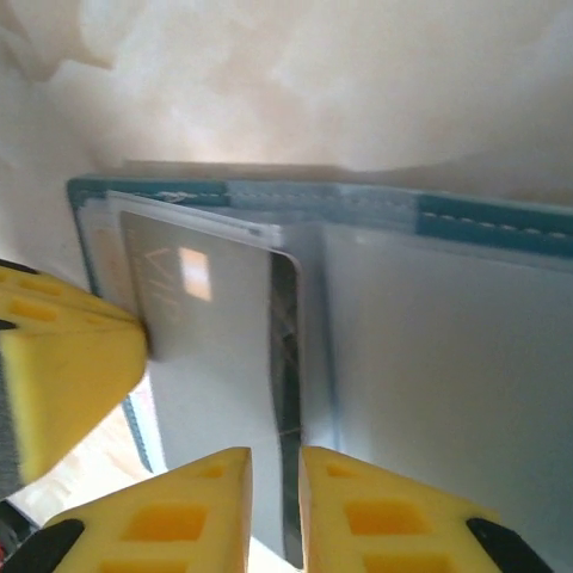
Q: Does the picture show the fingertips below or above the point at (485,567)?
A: The fingertips appear above the point at (485,567) in the picture.
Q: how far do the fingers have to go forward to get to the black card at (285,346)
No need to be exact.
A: Something like 1 centimeter.
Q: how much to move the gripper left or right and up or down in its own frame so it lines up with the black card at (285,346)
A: You'd move 0.2 centimeters to the right and 2.1 centimeters up.
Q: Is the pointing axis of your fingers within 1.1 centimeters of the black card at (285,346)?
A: No
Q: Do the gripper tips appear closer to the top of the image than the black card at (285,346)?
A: No.
